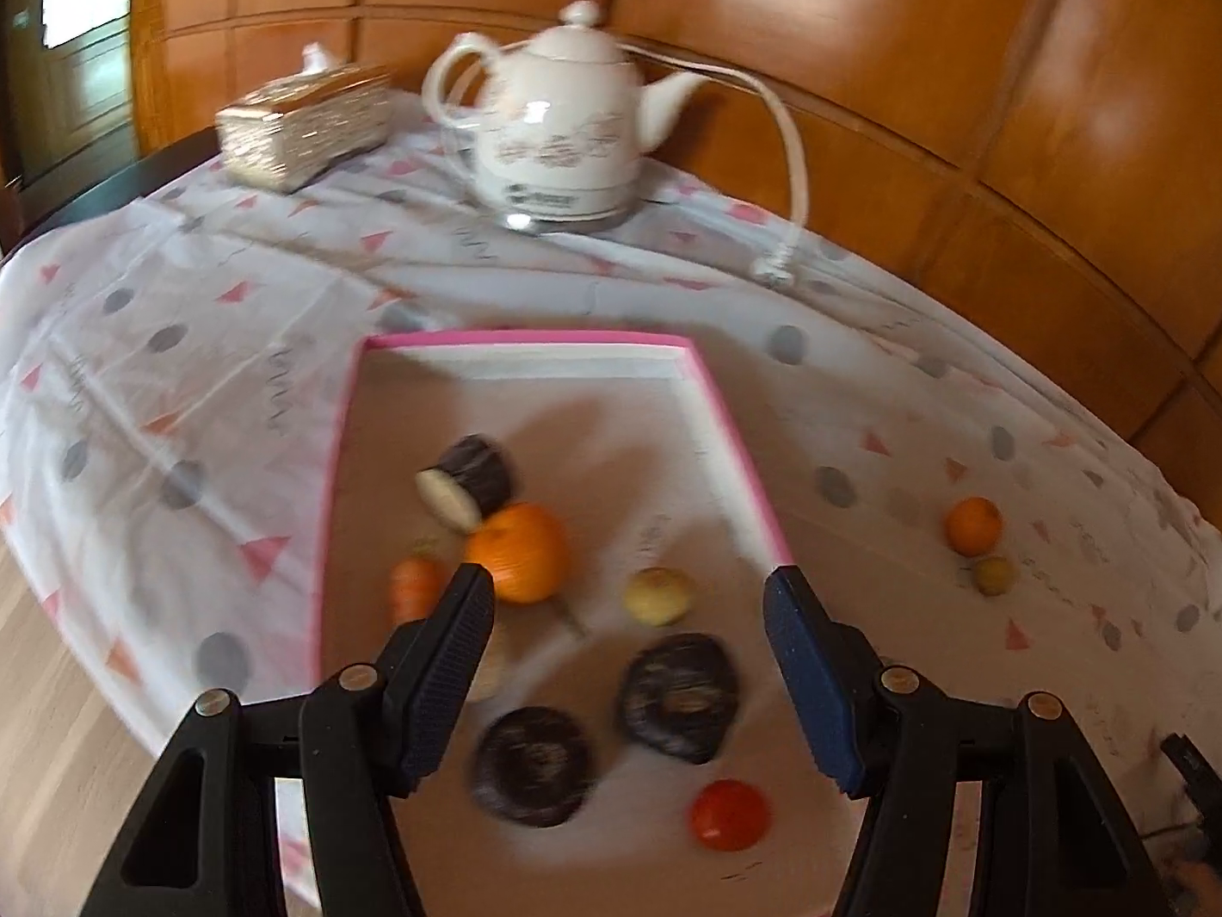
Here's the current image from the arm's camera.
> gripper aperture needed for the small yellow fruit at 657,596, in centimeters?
2.8 cm
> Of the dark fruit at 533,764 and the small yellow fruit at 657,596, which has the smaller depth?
The dark fruit
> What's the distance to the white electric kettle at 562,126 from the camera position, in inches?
13.9 in
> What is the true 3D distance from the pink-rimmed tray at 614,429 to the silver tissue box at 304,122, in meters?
0.434 m
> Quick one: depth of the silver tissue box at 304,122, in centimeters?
37.4 cm
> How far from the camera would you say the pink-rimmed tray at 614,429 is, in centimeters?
28.4 cm
